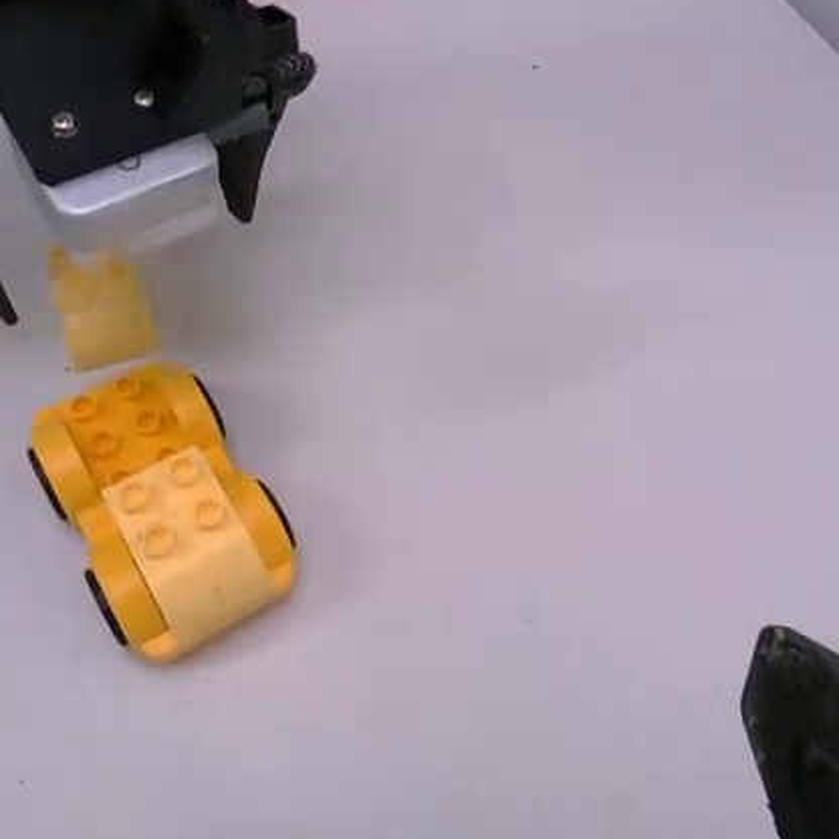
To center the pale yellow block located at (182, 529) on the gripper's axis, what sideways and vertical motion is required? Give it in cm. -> left by 5.2 and down by 6.4
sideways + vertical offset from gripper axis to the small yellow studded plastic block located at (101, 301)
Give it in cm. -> left by 9.6 and down by 2.6
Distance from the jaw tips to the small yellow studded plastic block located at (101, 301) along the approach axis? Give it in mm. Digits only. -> 205
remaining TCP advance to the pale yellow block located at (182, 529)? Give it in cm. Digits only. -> 11.7
